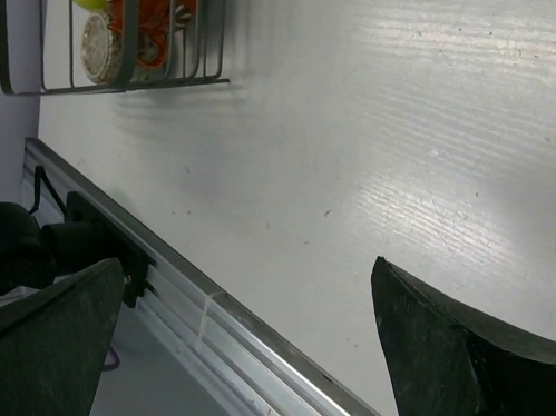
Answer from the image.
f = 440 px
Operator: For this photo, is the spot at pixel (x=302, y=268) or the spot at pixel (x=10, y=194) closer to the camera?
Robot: The spot at pixel (x=302, y=268).
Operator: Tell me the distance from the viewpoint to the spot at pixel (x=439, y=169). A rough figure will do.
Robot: 25 cm.
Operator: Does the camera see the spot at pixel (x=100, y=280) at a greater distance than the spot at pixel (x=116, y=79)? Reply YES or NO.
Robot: NO.
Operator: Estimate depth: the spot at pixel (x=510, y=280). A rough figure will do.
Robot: 23 cm.
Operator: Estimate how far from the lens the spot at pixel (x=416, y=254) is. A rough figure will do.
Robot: 27 cm.
